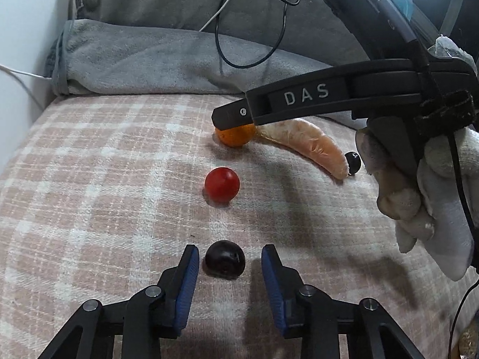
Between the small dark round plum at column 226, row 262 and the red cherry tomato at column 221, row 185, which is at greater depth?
The red cherry tomato
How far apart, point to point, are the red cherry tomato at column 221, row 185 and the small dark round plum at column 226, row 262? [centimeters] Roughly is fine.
5cm
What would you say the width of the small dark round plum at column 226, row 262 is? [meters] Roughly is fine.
0.02m
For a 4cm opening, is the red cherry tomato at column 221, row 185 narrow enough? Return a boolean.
True
